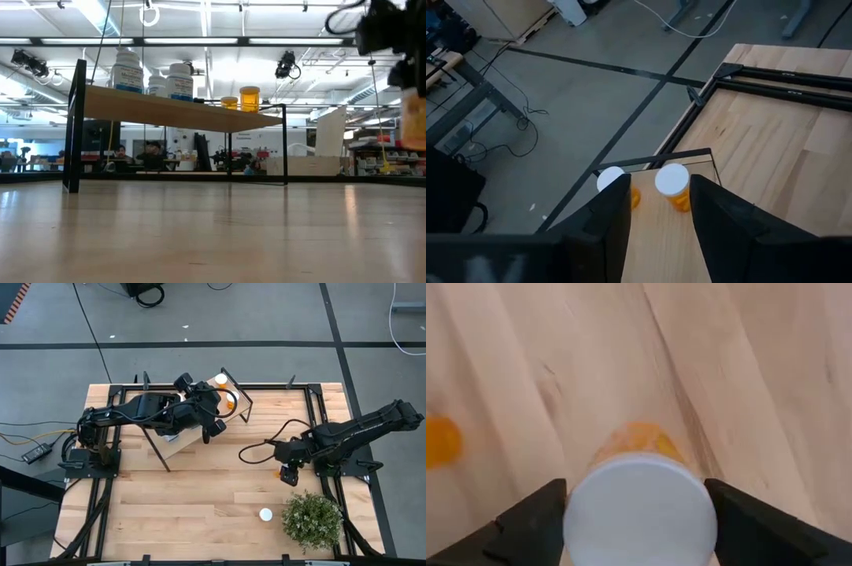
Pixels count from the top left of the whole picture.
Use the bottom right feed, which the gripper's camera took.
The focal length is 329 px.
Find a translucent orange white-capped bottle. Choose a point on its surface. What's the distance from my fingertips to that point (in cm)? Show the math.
Where the fingertips would meet: pixel (639, 490), depth ≈ 10.9 cm
Translucent orange white-capped bottle: pixel (638, 516), depth ≈ 9.2 cm
Ahead = object depth - fingertip depth = 9.2 - 10.9 = -1.7 cm
Right of the fingertips ≈ -0.2 cm
Down from the fingertips ≈ 0.4 cm
Total distance = √(ahead² + right² + down²) = √((-1.7)² + (-0.2)² + 0.4²) = 1.8 cm
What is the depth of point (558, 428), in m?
0.229
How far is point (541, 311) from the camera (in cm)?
22.2
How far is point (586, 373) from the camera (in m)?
0.221
